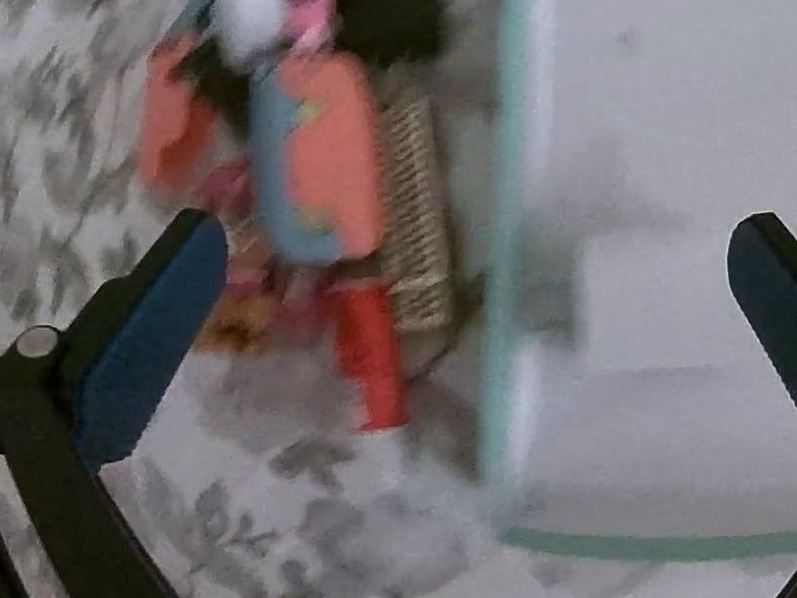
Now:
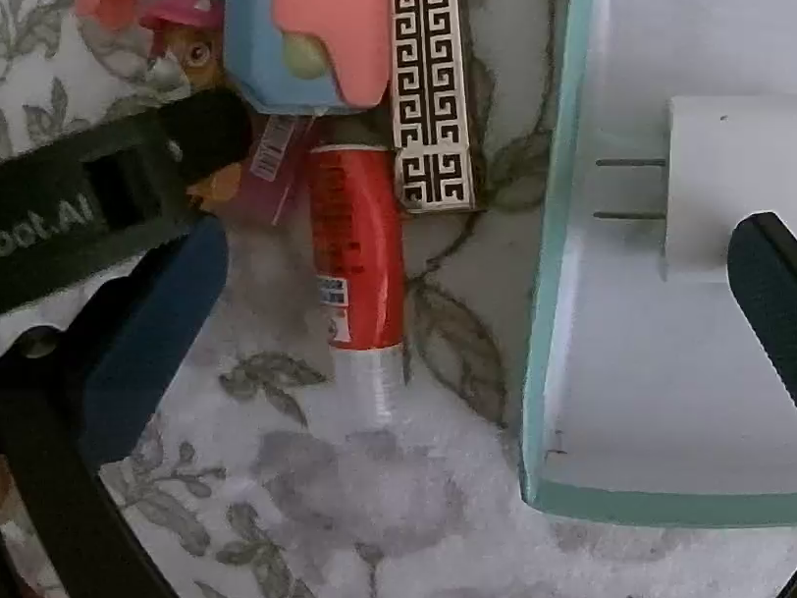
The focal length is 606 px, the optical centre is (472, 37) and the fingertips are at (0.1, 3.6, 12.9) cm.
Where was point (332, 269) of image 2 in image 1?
[351, 374]
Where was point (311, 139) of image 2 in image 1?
[327, 281]
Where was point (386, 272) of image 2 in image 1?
[390, 375]
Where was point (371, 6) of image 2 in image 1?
[362, 181]
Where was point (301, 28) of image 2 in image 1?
[311, 201]
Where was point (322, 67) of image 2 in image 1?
[329, 229]
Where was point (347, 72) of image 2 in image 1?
[349, 231]
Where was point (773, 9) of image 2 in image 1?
[684, 150]
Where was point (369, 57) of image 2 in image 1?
[364, 220]
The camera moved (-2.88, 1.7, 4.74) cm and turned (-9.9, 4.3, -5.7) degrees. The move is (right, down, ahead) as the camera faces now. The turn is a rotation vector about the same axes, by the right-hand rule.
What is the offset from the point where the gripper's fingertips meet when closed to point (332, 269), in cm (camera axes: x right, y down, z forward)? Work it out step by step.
Same point in image 1: (351, 374)
Lens distortion: too large to triangulate
Estimated depth: about 13.9 cm
Right of the camera: about -3.5 cm
Down from the camera: about 5.7 cm
Offset = (right, down, depth) - fingertips = (-3.5, 5.7, 13.9) - (0.1, 3.6, 12.9) = (-3.6, 2.1, 1.0) cm
Would the fingertips close on that exact spot? no
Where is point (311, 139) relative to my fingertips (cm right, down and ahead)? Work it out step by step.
Same point in image 1: (327, 281)
Lens distortion: too large to triangulate
Estimated depth: about 15.9 cm
Right of the camera: about -4.4 cm
Down from the camera: about 2.8 cm
Offset = (right, down, depth) - fingertips = (-4.4, 2.8, 15.9) - (0.1, 3.6, 12.9) = (-4.5, -0.8, 3.0) cm
Would the fingertips close on that exact spot? no
